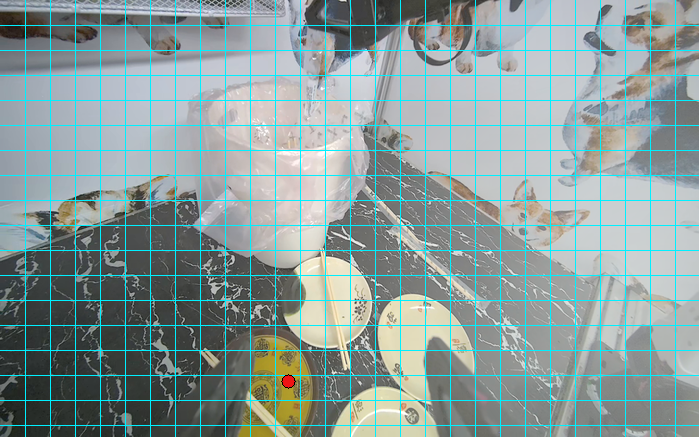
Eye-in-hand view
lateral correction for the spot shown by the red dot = Left.
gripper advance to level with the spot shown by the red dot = 13.6 cm.
